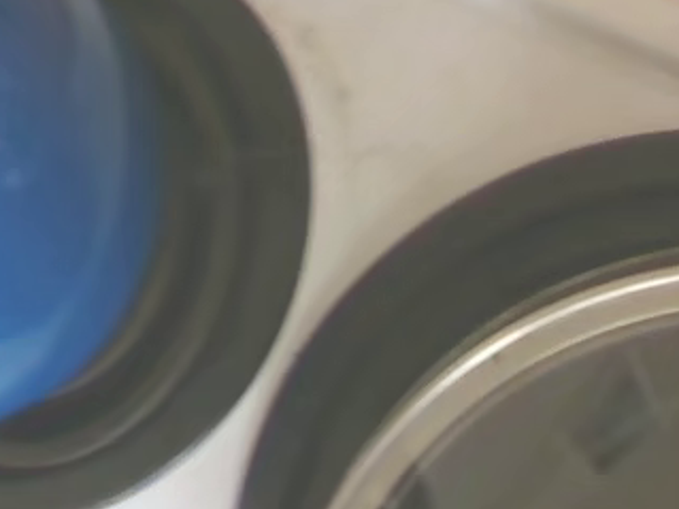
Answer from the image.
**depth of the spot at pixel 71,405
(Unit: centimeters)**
37.9 centimeters

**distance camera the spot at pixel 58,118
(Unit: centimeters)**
30.7 centimeters

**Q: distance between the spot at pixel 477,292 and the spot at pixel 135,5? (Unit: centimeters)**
14.1 centimeters

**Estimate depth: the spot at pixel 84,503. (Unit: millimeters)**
382 millimeters

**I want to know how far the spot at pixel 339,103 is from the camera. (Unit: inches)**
15.2 inches

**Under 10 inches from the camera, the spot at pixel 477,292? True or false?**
false

